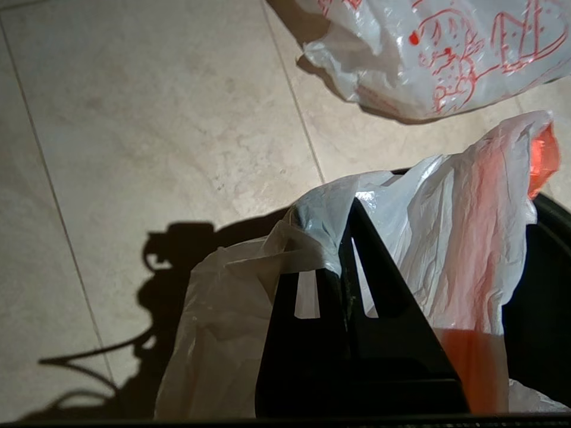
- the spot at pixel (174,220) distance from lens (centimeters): 46.0
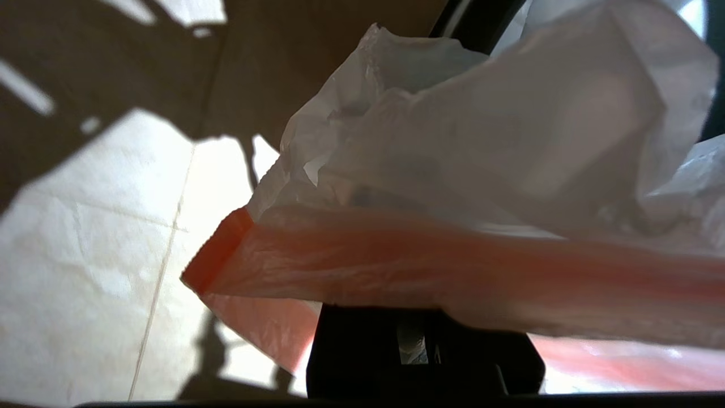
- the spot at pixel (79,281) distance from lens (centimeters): 38.5
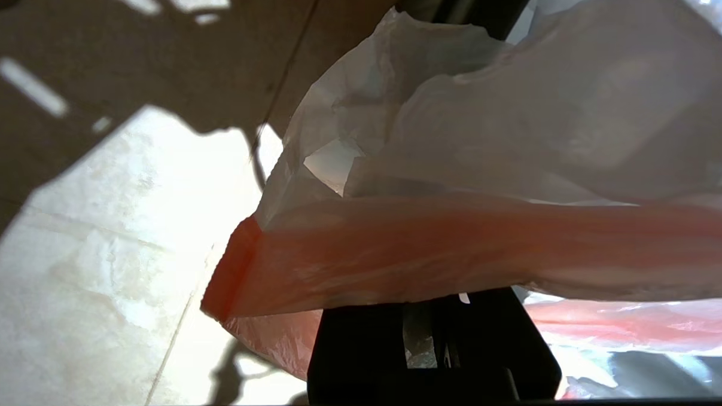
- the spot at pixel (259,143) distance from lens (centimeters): 36.1
